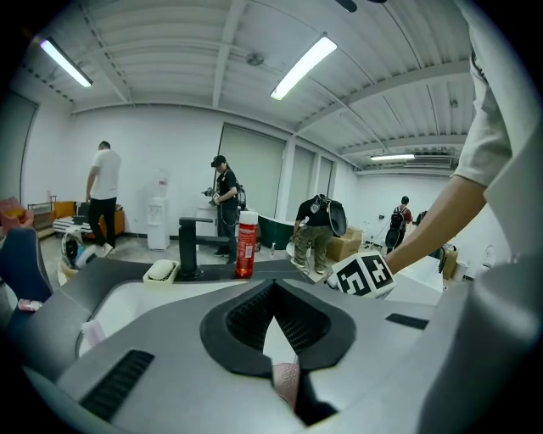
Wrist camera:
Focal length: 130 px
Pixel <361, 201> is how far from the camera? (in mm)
approx. 4180 mm
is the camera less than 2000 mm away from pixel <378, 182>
no
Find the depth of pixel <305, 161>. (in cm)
approx. 337.2 cm
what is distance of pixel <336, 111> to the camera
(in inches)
approx. 67.4 in
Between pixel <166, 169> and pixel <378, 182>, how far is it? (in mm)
approx. 5911 mm
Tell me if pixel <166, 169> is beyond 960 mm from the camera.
yes
